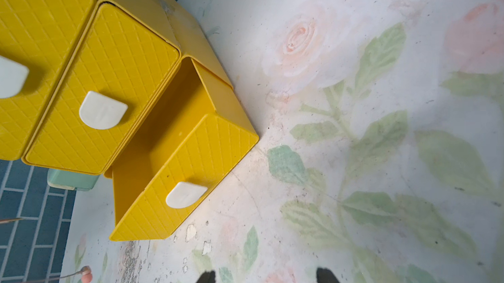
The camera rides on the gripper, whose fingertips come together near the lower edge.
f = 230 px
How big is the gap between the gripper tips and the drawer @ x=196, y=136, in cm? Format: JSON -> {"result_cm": 13.3}
